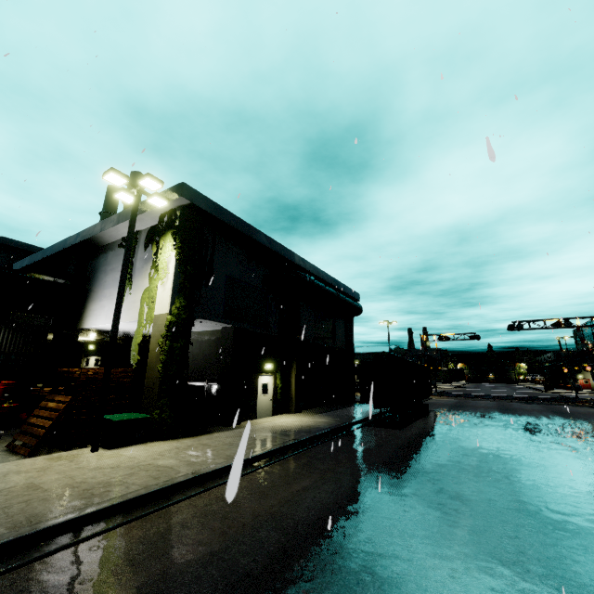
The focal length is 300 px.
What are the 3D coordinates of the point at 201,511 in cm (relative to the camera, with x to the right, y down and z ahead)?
(-201, 454, 628)

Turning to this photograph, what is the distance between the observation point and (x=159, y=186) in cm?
1175

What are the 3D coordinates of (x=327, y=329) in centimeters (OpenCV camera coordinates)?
(267, 284, 2631)

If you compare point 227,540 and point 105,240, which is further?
point 105,240

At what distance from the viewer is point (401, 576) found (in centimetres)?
436

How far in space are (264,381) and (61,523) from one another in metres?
13.1

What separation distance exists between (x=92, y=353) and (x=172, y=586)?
2499 centimetres

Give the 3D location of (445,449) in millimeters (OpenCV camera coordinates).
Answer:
(5929, 6076, 11820)

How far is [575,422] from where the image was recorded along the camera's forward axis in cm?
1930

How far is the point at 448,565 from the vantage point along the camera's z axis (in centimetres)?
463

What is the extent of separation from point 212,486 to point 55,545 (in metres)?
3.27

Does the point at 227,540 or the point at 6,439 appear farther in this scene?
the point at 6,439

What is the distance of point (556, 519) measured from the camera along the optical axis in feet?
20.3

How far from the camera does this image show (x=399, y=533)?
555 centimetres

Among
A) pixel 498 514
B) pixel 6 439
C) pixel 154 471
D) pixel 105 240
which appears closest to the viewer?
pixel 498 514

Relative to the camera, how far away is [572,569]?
15.0 ft

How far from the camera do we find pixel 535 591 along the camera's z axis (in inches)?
161

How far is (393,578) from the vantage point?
4.32 metres

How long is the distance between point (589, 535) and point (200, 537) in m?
7.23

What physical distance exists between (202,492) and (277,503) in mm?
1935

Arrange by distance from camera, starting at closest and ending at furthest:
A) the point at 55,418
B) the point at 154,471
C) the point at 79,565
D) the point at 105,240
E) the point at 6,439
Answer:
1. the point at 79,565
2. the point at 154,471
3. the point at 55,418
4. the point at 6,439
5. the point at 105,240

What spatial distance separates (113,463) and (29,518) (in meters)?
3.33

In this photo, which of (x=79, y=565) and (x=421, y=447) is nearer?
(x=79, y=565)
